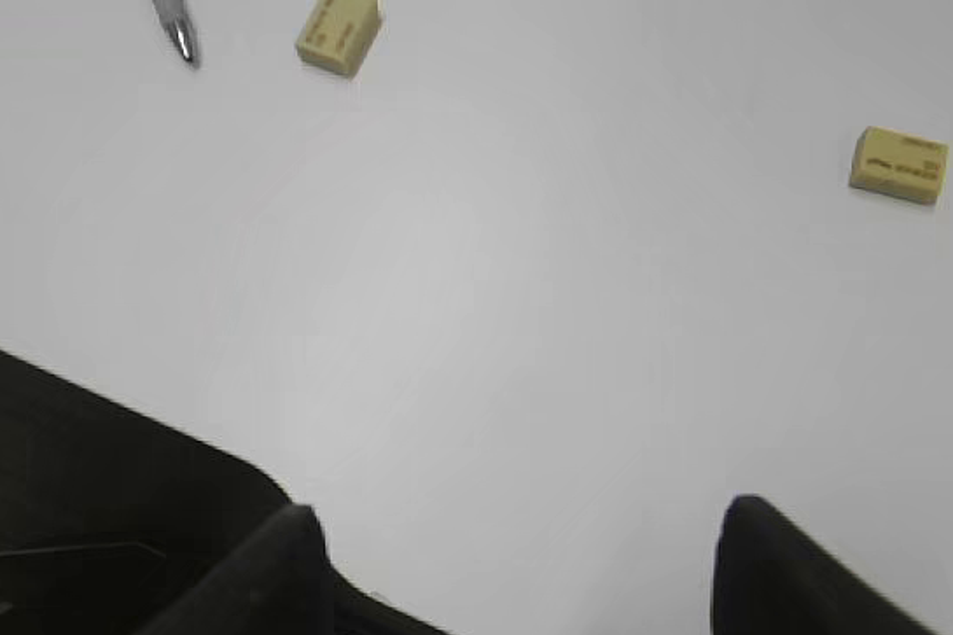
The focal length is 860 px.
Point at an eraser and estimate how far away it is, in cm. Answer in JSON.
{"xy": [897, 165], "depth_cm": 32.5}
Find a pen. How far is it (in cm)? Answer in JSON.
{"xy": [186, 42], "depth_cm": 34.2}
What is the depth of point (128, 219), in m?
0.33
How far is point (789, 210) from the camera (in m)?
0.33
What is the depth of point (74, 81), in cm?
34.3
